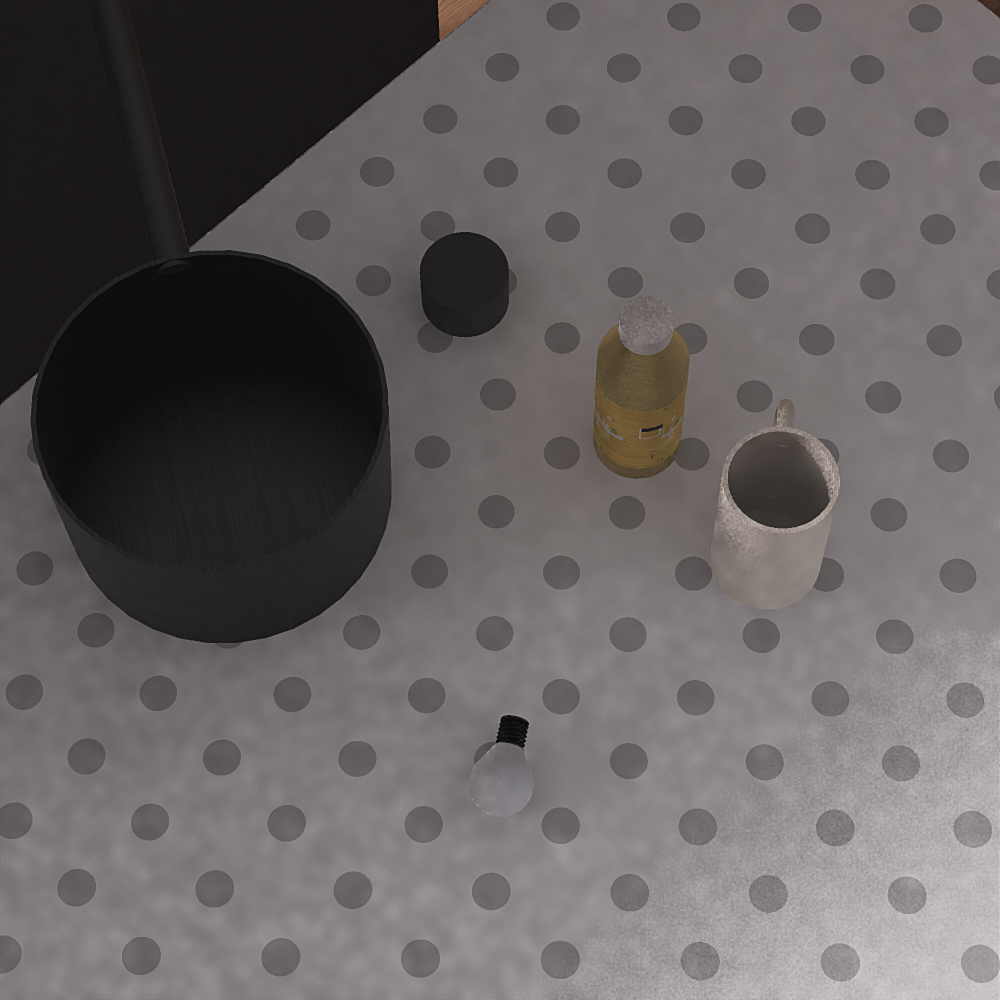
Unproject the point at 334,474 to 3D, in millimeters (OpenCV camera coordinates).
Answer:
(-98, -15, 1696)

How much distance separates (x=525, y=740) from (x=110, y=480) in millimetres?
299

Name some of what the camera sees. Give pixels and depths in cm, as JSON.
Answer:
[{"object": "mug", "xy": [775, 496], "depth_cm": 166.6}, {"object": "pot", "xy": [210, 418], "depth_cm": 171.2}]

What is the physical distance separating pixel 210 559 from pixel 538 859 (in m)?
0.26

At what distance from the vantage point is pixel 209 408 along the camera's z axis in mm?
1714

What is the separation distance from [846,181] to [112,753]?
577 mm

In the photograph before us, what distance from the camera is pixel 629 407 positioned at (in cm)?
161.2

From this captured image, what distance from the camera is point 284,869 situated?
1.60 m

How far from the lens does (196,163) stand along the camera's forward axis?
239.9cm

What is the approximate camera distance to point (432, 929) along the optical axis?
1586 millimetres

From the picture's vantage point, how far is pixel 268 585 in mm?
1586

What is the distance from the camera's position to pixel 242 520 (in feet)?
5.53

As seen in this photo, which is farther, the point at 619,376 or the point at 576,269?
the point at 576,269

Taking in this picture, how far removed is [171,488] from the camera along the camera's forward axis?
169.3cm

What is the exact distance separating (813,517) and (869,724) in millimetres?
124

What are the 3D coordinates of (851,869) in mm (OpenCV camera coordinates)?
(197, 207, 1598)

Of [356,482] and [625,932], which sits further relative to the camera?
[356,482]
